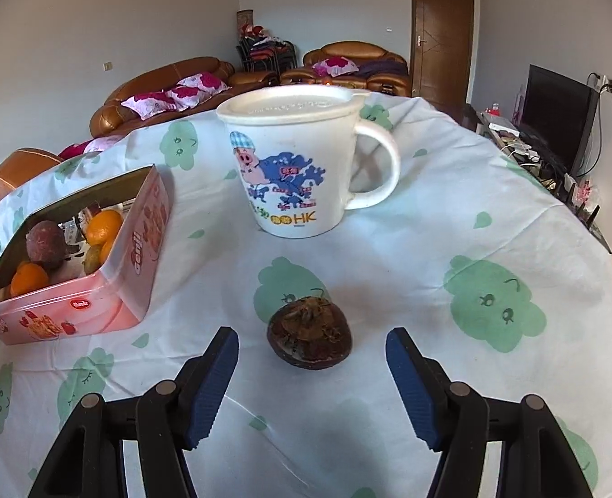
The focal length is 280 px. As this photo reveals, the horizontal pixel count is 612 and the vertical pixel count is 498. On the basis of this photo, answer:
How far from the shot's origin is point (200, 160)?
270 mm

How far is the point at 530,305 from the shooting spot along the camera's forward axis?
0.354ft

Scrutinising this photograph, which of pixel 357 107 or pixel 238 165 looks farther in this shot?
pixel 238 165

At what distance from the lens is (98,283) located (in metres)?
0.126

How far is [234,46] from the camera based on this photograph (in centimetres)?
326.8

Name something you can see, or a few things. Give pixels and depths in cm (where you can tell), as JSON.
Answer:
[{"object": "dried stem", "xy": [310, 335], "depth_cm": 12.5}, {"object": "cartoon pig", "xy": [248, 162], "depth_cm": 16.8}, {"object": "dark screen", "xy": [557, 115]}, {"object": "brown door", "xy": [441, 33]}]

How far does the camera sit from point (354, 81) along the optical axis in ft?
8.696

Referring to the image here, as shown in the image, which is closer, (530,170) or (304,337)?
(304,337)

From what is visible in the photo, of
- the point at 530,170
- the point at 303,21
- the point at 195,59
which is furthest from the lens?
the point at 303,21

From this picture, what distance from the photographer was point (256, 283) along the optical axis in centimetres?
17.7

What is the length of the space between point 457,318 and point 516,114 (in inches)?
87.74

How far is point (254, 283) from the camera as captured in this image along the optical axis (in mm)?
177

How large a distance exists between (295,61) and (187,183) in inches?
167.14

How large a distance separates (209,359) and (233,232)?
14.4cm

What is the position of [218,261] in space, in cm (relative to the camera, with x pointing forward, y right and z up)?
(19.4, -6.3, -0.9)

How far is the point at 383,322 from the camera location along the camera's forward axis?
0.147 meters

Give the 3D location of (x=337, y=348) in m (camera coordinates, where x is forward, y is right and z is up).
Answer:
(0.124, 0.014, -0.046)

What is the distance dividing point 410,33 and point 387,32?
33.0 centimetres
